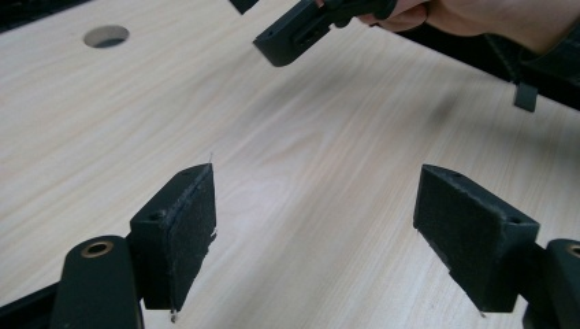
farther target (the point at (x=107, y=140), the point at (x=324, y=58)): The point at (x=324, y=58).
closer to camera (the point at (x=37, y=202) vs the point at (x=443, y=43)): The point at (x=37, y=202).
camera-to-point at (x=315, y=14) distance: 0.18 metres.
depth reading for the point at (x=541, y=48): 0.21 metres.
